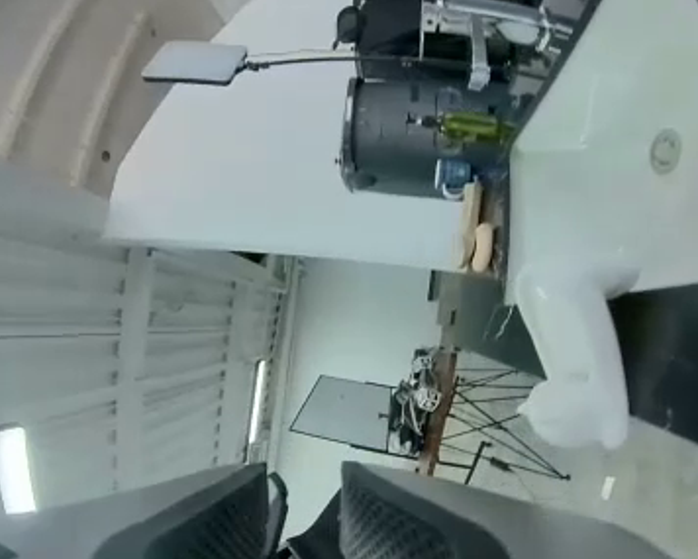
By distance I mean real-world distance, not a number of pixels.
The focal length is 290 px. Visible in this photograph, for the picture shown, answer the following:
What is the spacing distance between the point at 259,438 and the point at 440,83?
16.314ft

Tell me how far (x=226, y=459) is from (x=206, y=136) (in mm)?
4110

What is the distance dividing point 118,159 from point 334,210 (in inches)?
228.92

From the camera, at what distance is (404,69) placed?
139.7 cm

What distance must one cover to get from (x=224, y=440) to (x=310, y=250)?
3.55 meters

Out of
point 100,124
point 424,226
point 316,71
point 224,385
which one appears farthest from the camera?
point 100,124

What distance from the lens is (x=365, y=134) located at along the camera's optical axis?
1.43 meters

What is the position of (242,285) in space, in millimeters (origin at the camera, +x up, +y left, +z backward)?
(-58, 1390, -3703)

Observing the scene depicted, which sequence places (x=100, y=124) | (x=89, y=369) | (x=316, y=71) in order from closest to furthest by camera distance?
(x=89, y=369) → (x=316, y=71) → (x=100, y=124)

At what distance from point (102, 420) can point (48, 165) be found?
4.62 m

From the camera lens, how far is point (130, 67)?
14.533 ft

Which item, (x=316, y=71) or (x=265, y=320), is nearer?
(x=316, y=71)

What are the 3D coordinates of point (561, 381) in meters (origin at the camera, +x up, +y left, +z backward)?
(-0.076, -0.175, -0.211)

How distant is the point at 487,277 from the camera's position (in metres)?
0.58

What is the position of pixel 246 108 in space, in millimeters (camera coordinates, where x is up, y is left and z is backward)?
(1350, 751, -2091)

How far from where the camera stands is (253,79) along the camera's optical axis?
2.21m

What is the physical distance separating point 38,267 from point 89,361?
768mm

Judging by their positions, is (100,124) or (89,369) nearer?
(89,369)

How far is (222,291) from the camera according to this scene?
337.0cm

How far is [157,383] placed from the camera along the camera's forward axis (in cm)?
226.9

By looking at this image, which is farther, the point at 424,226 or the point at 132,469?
the point at 132,469

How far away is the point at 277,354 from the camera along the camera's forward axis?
4833mm

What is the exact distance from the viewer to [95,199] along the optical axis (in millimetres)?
1357
